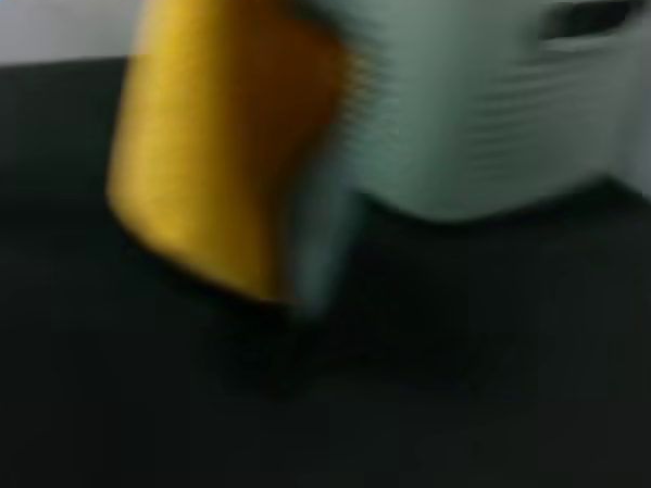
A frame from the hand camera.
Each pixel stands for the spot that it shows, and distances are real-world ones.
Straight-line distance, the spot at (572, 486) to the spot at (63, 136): 459 mm.
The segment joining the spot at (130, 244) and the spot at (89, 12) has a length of 388 mm.
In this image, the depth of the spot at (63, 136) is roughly 552 mm.
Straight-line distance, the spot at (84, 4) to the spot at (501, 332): 556 mm.
